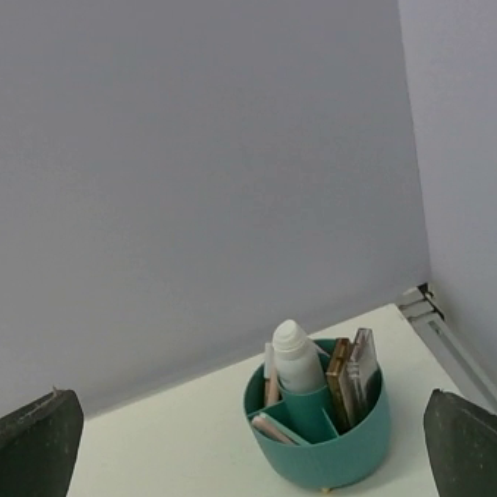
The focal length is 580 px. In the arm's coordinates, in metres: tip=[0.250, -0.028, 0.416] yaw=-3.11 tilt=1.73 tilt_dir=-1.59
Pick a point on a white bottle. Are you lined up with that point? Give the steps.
White bottle: at (298, 364)
Where the gripper would land if it went straight down: below the picture
Error right in the picture ≈ -0.036 m
Error up in the picture ≈ 0.292 m
Picture right, in the arm's axes = (cos(yaw), sin(yaw)) = (cos(-3.11), sin(-3.11)) = (-1.000, -0.032)
Picture up, in the arm's axes = (-sin(yaw), cos(yaw)) = (0.032, -1.000)
Move = error right * picture right + error up * picture up = -0.036 * (-1.000, -0.032) + 0.292 * (0.032, -1.000) = (0.045, -0.291) m
New position = tip + move = (0.250, -0.028) + (0.045, -0.291) = (0.295, -0.319) m
Distance to move = sqrt(0.045^2 + (-0.291)^2) = 0.294 m
Lined up (within 0.02 m)? 0.294 >= 0.02, so no
